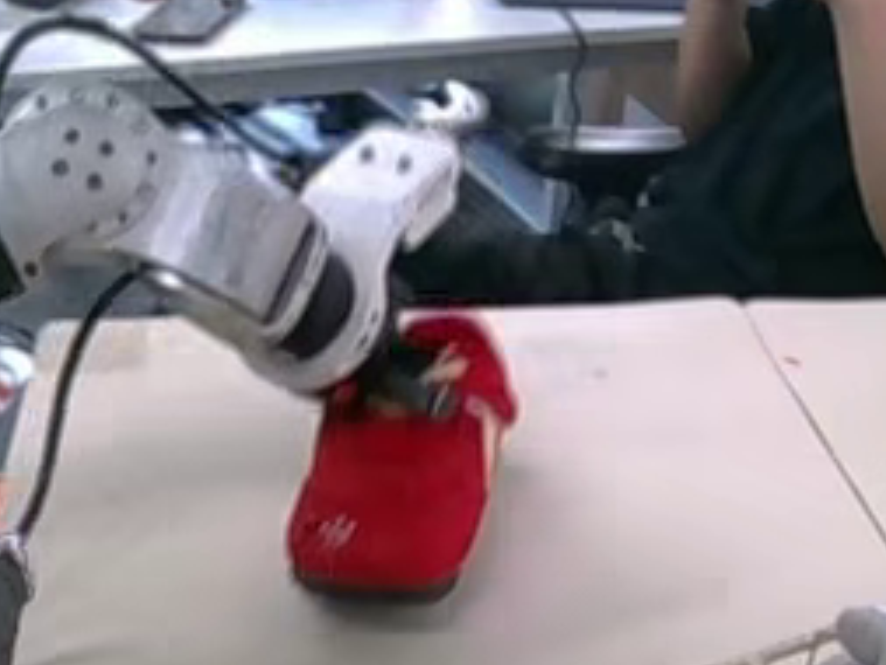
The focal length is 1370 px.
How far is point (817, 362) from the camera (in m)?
0.74
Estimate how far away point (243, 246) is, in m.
0.48
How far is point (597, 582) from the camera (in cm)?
57.3
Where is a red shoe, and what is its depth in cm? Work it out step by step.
Pixel: (386, 512)
Endpoints: (321, 433), (492, 486)
Span in the image = sqrt((492 - 321)^2 + (486 - 433)^2) = 179 px
Physical span: about 7.3 cm
Depth = focal length * physical span / span in the image = 1370 * 7.3 / 179 = 55.9 cm
